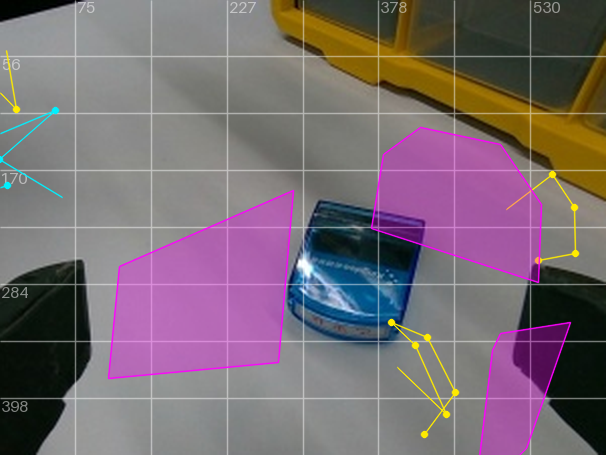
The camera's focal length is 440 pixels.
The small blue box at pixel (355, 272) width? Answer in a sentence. That'd be about 1.8 inches.
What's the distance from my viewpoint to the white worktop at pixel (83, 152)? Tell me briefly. About 11.5 inches.
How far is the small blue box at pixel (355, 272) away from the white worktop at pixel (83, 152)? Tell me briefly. Somewhere around 8.2 inches.
